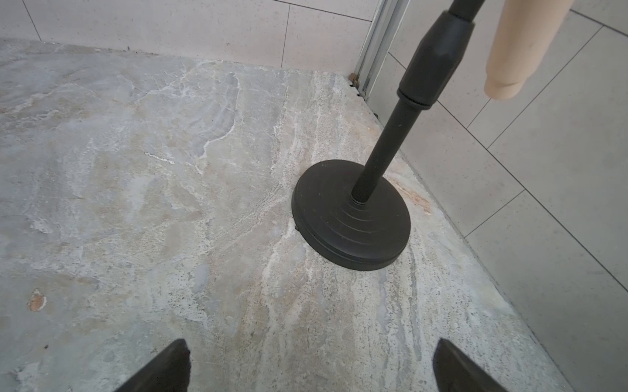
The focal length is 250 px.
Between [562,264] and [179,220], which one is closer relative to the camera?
[179,220]

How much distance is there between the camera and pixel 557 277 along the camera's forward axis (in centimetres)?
22.4

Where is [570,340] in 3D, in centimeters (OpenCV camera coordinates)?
(22.1, 11.6, 21.3)

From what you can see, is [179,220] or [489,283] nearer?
[179,220]

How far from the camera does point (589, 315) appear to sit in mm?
204

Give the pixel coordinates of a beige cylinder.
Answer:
(520, 43)

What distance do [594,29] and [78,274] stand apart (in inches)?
16.82

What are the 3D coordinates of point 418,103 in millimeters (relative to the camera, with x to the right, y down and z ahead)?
(67, -55, 164)

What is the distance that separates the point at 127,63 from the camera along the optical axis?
0.326 m

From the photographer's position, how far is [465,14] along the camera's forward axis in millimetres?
136

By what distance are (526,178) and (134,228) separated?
356 mm

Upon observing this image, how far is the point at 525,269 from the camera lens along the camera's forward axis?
0.806 ft

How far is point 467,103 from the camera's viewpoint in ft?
1.017

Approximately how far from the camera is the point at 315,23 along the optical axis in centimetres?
41.3

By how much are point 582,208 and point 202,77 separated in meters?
0.437

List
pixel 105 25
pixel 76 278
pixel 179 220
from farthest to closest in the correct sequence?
pixel 105 25 > pixel 179 220 > pixel 76 278

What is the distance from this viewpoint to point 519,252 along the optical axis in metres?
0.252

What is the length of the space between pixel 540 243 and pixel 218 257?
291 millimetres

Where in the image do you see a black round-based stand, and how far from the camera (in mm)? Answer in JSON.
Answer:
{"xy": [332, 220], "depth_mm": 219}
